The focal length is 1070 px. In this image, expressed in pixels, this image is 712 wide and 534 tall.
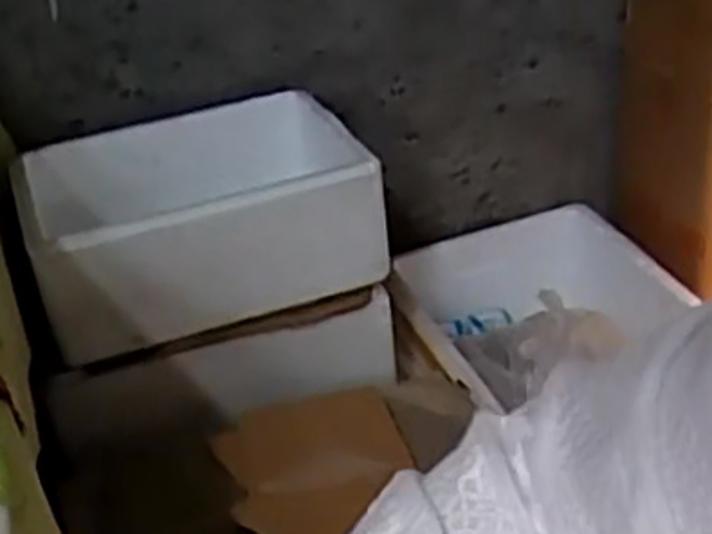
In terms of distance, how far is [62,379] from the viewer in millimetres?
1133

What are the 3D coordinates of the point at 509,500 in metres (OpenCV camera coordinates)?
(0.049, 0.074, 0.339)

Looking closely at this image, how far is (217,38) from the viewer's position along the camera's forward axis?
1.321 m

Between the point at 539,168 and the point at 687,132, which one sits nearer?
the point at 687,132

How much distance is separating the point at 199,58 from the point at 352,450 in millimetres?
559

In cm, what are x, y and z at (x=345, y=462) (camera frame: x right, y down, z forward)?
(-1.0, 18.4, 100.5)

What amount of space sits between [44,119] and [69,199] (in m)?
0.111

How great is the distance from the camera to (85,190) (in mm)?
1338

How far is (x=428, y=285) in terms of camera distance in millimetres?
1586

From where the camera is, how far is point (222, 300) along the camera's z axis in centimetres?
117.0

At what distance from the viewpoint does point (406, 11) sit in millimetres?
1446

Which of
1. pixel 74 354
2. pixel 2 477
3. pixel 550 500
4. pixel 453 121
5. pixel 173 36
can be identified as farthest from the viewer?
pixel 453 121

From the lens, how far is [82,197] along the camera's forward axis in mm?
1343

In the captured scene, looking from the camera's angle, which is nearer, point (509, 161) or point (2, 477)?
point (2, 477)

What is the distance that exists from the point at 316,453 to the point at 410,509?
27.01 inches

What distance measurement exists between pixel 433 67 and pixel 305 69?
19.7 cm

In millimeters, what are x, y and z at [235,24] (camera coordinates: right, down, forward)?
(-149, -298, 1319)

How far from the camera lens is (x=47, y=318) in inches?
43.32

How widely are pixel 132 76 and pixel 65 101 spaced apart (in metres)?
0.086

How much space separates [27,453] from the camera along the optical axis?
679 millimetres

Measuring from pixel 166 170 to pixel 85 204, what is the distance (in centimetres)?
11.2

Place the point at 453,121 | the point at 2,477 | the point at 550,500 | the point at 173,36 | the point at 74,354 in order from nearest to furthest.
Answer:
the point at 550,500 → the point at 2,477 → the point at 74,354 → the point at 173,36 → the point at 453,121

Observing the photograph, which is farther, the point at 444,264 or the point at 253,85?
the point at 444,264
